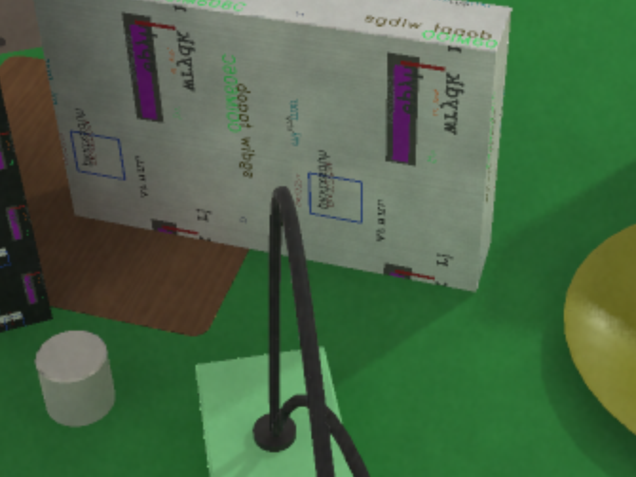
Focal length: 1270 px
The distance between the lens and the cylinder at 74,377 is 762 mm.
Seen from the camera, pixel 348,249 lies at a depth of 876 mm.
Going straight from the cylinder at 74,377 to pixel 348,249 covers 215 mm.
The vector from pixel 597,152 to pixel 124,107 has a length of 371 mm.
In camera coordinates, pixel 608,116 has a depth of 1013 mm.
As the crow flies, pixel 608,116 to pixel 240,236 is 326 mm.
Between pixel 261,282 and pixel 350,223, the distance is 77 mm.
